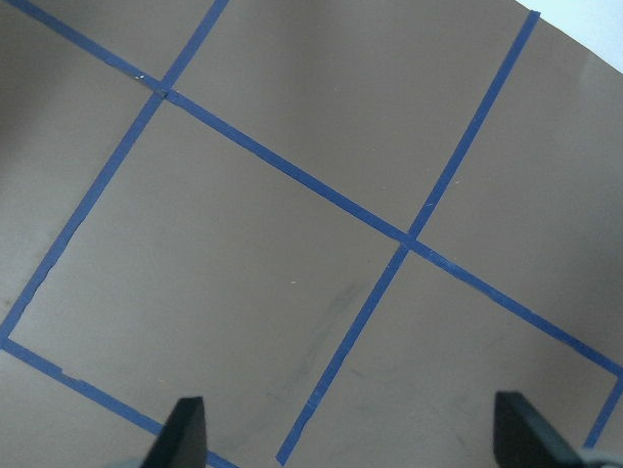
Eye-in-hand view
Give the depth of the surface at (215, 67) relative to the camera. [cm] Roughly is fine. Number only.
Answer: 39
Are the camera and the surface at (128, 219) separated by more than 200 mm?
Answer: Yep.
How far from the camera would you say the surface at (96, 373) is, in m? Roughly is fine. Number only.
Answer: 0.38
